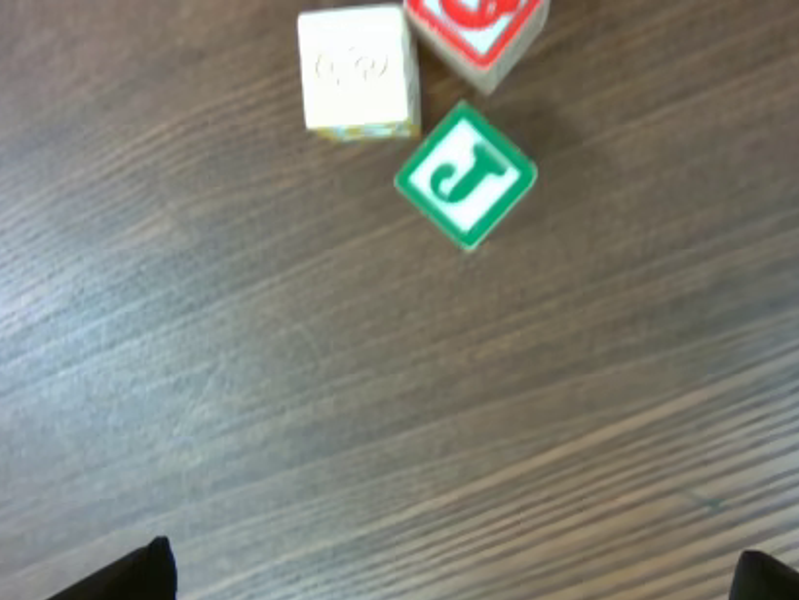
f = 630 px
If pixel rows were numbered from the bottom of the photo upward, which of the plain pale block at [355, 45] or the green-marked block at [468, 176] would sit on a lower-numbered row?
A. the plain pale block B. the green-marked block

B

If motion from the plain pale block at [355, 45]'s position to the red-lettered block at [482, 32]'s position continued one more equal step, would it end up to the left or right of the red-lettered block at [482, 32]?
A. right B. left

A

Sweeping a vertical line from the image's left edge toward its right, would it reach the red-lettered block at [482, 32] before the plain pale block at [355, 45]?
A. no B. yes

A

